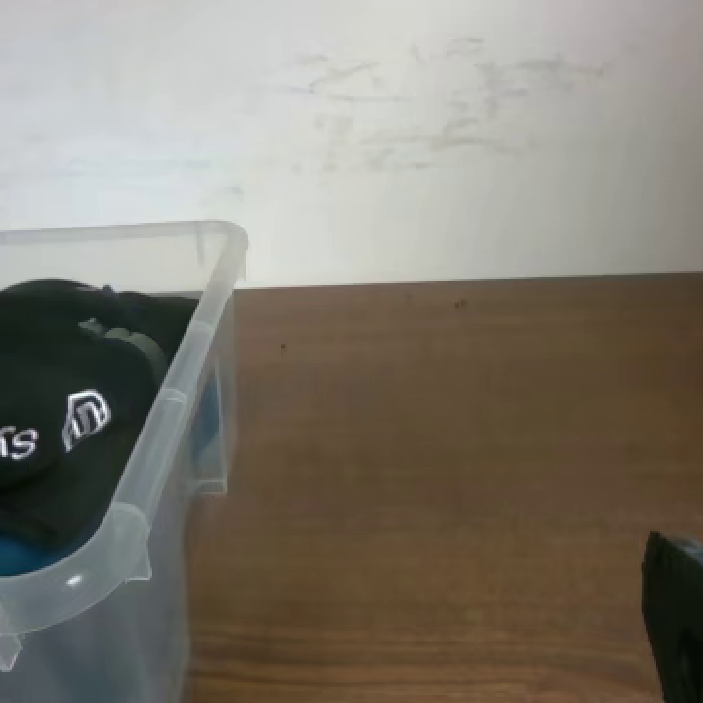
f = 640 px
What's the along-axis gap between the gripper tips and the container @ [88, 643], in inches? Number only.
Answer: 2.9
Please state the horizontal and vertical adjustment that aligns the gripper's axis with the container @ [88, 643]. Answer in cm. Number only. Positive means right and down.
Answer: -6.3, 9.9
